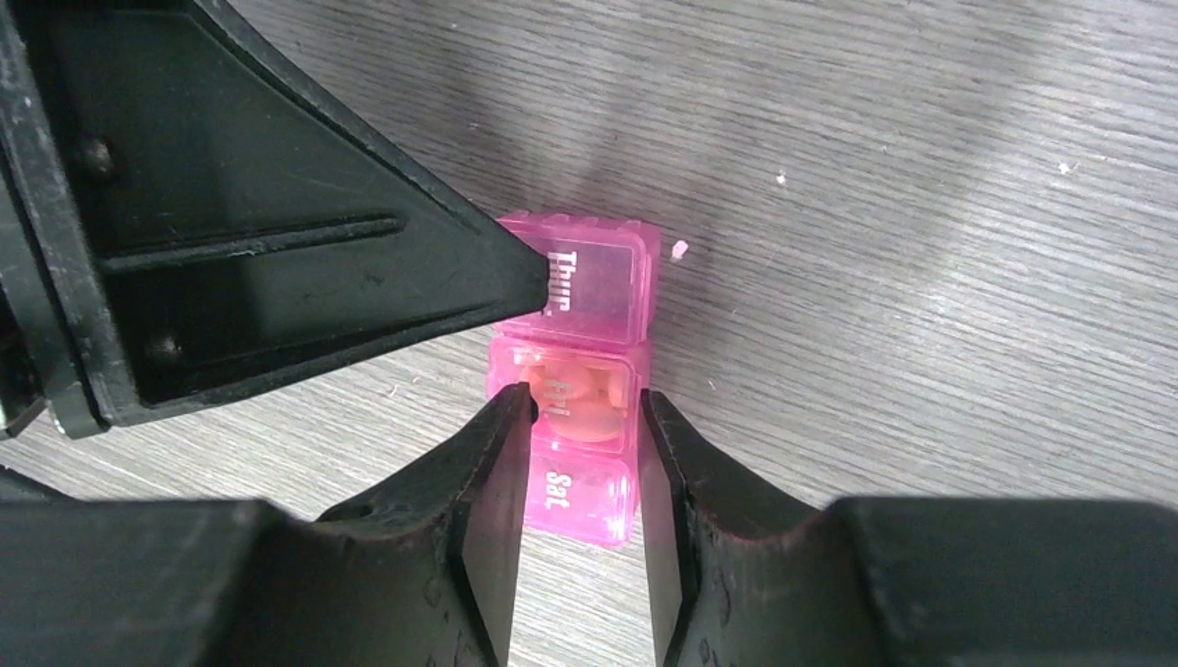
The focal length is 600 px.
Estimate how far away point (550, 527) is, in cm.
15.4
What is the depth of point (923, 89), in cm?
12.1
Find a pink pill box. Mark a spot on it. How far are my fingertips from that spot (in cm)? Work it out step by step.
Where the fingertips would meet: at (580, 403), depth ≈ 14.9 cm
Pink pill box: at (570, 348), depth ≈ 14.1 cm
Forward = object depth − fingertip depth = 14.1 − 14.9 = -0.8 cm
Right of the fingertips ≈ -0.2 cm
Down from the fingertips ≈ -1.4 cm
Total distance = √(forward² + right² + down²) = √((-0.8)² + (-0.2)² + (-1.4)²) = 1.6 cm
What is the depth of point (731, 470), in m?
0.09
